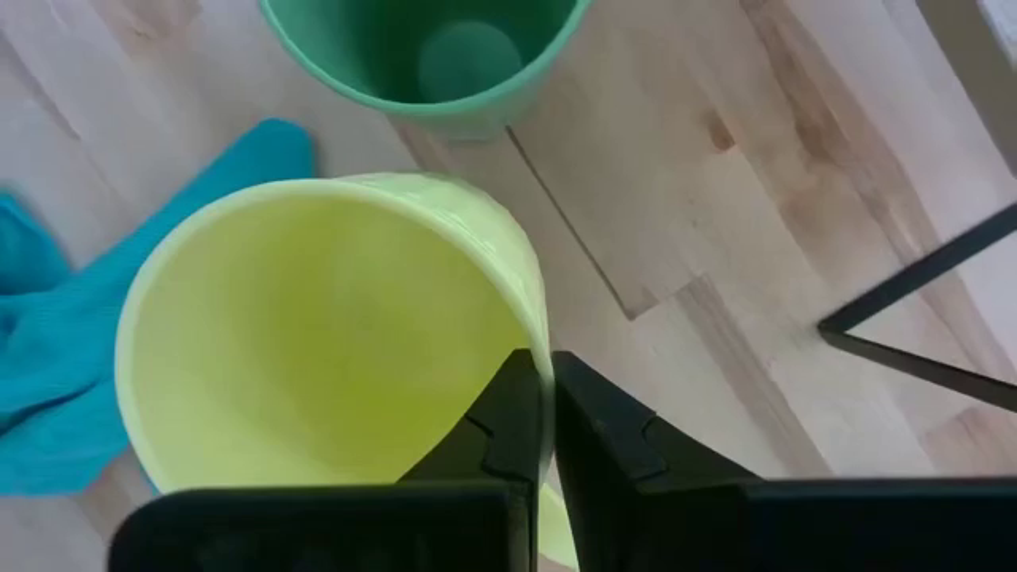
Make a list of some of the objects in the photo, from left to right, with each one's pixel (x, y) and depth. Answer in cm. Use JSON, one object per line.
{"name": "blue cloth", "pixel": [61, 425], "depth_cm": 21.1}
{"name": "green cup", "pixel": [458, 69], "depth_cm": 24.4}
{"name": "black metal stand", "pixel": [835, 328], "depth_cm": 24.8}

